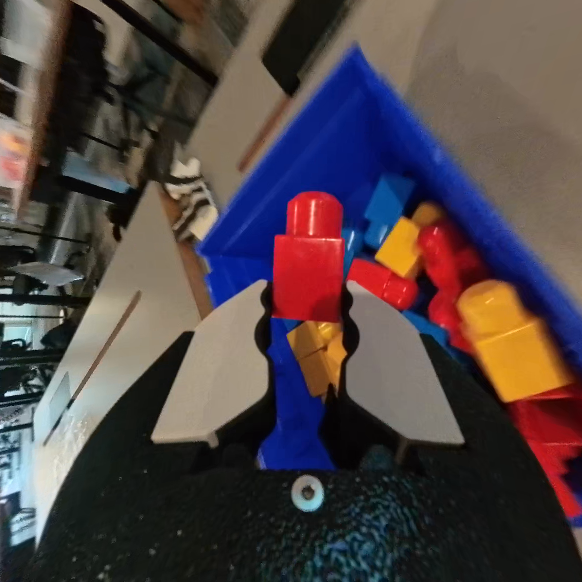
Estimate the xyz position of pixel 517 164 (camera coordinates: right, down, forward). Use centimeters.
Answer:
(16.9, -9.4, 20.1)

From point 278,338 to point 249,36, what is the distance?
0.458 metres

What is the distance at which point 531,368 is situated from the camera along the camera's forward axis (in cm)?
13.0

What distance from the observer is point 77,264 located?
3553 millimetres

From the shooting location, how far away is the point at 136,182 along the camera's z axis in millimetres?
2493

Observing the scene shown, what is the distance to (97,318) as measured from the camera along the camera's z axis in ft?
2.325

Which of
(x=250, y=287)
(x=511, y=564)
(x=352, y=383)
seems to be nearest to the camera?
(x=511, y=564)

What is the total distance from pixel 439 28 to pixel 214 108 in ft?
1.173

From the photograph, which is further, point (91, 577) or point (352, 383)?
point (352, 383)

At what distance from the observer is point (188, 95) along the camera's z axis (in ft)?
6.452

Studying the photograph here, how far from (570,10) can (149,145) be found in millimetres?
2717

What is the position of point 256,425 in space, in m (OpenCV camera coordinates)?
(-0.009, 0.036, 0.070)

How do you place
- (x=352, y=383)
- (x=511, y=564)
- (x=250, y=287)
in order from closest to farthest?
1. (x=511, y=564)
2. (x=352, y=383)
3. (x=250, y=287)

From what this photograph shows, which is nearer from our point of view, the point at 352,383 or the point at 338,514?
the point at 338,514

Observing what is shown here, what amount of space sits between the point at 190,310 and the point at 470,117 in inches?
15.77

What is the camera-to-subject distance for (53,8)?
1.116 meters

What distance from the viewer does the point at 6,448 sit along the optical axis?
15.906ft

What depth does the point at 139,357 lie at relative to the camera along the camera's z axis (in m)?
0.532

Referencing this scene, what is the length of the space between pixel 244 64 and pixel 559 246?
1.559ft

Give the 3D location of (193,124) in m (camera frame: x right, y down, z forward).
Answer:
(-0.633, -1.079, 1.888)

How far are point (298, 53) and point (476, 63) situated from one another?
224 millimetres

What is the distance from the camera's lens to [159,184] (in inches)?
21.39
